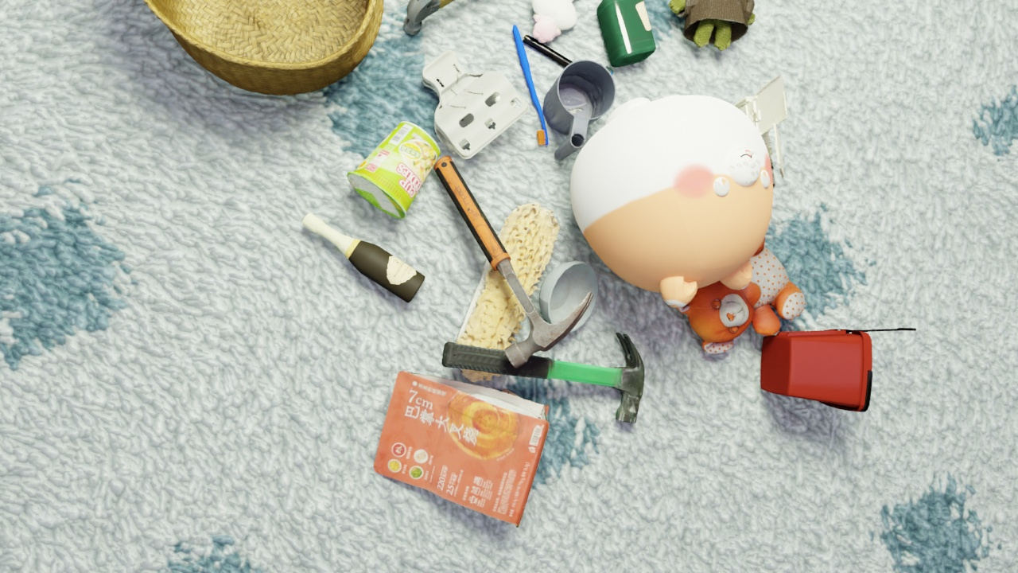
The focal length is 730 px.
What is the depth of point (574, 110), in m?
1.004
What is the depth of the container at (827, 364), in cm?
109.2
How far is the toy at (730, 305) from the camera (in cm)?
109.3
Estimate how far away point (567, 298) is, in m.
1.038
